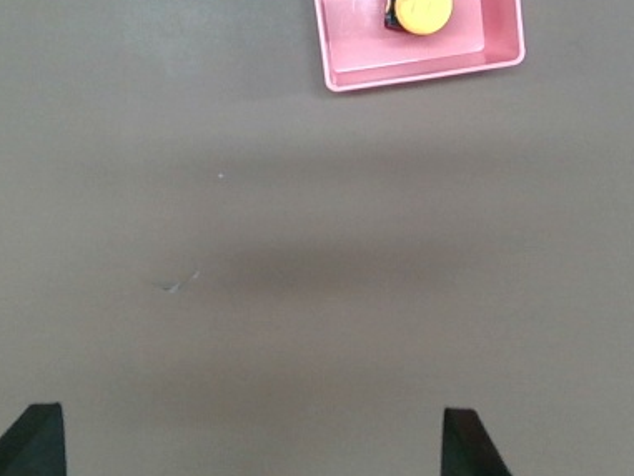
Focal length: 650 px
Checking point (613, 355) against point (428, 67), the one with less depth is point (428, 67).
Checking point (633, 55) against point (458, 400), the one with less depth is point (633, 55).
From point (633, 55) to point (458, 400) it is 339 mm.
